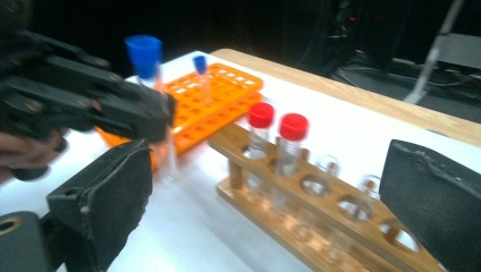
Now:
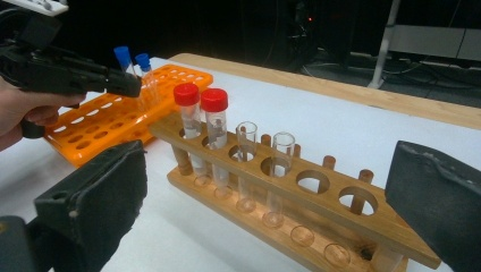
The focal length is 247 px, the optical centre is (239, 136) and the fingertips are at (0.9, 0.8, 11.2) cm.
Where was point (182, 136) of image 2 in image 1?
[243, 153]
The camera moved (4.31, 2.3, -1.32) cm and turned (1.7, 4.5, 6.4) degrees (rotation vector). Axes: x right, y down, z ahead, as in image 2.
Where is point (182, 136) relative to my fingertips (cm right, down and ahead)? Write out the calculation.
In image 1: (243, 153)
Lens distortion: small
Without the rotation = (243, 153) rotated by (-1.7, -4.5, -6.4) degrees = (226, 161)
Parallax in x = 226 − 182 = 44 px
Pixels from centre = 226 − 239 = -13 px
Depth = (focal length × move right − pixels from centre × move ahead) ÷ parallax = (247 × 4.31 − (-13) × (-1.32)) ÷ 44 = (1064.57 − 17.16) ÷ 44 = 1047.41 ÷ 44 = 23.8 cm
Right of the camera = (x − centre x) × depth ÷ focal length = (182 − 239) × 23.8 ÷ 247 = -5.5 cm
Down from the camera = (y − centre y) × depth ÷ focal length = (136 − 136) × 23.8 ÷ 247 = 0.0 cm
From the fingertips = (right, down, depth) − fingertips = (-5.5, 0.0, 23.8) − (0.9, 0.8, 11.2) = (-6.4, -0.8, 12.6) cm
Would the fingertips close on that exact spot? no
